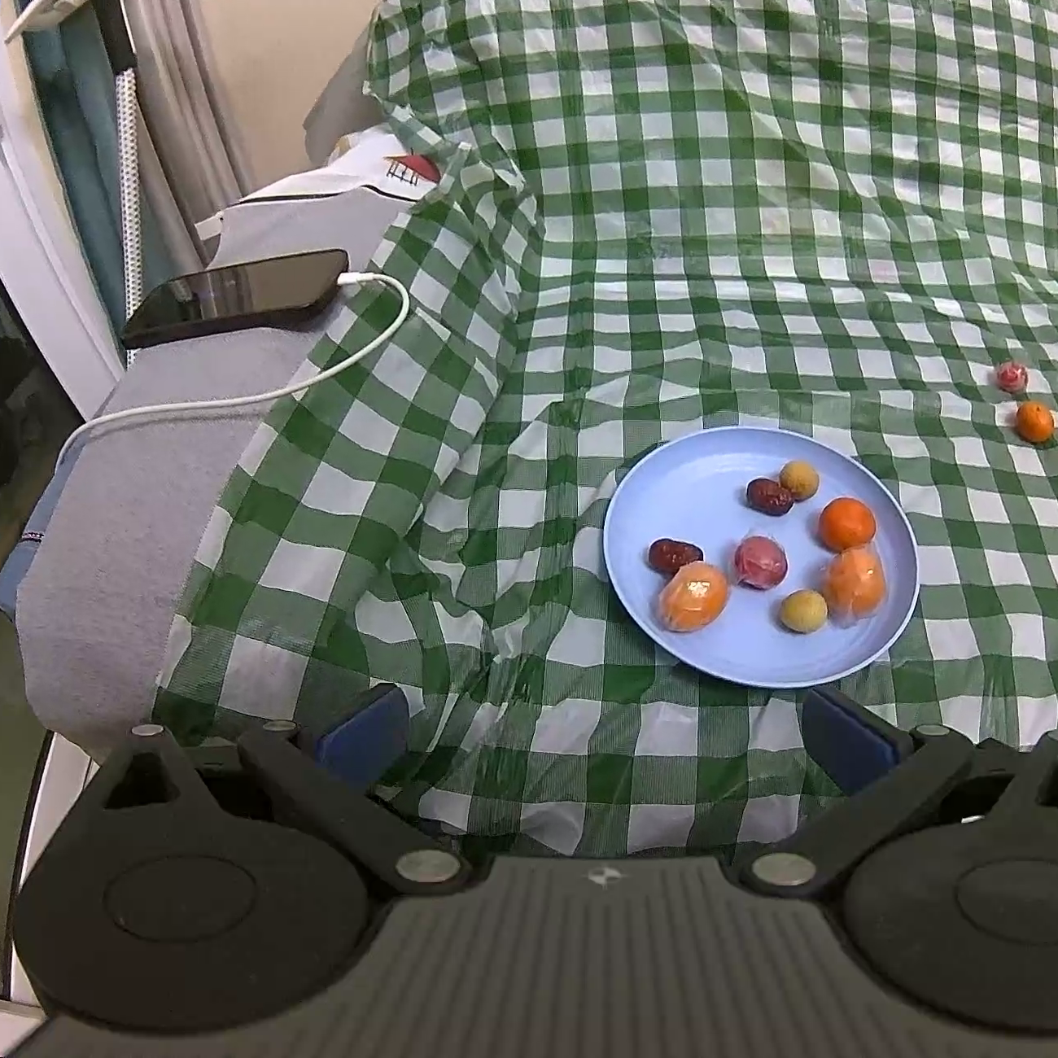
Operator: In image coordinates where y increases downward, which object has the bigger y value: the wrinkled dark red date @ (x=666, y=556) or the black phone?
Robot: the wrinkled dark red date
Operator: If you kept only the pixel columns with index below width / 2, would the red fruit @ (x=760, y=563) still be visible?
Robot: no
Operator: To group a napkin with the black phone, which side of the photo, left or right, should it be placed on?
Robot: left
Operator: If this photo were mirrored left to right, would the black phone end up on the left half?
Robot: no
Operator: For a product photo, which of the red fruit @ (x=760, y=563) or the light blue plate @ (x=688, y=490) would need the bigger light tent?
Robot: the light blue plate
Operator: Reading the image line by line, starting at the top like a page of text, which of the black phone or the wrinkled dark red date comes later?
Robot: the wrinkled dark red date
